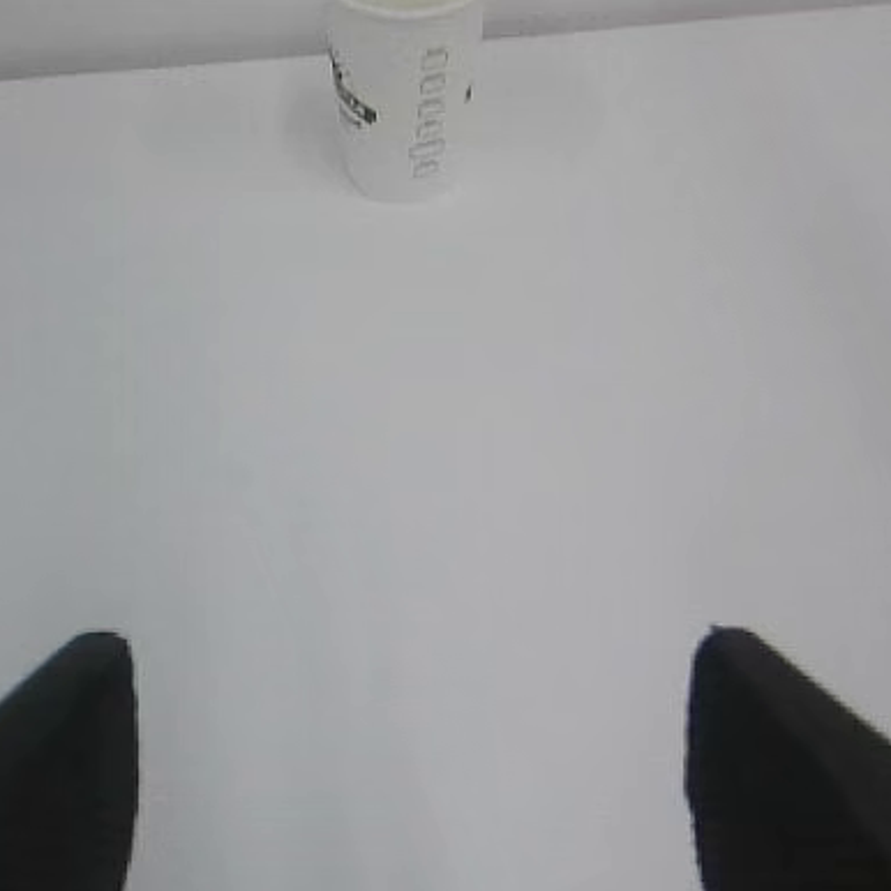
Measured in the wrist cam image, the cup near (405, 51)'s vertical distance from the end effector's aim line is 43 millimeters up.
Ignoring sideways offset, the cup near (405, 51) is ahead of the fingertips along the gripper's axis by 424 millimeters.
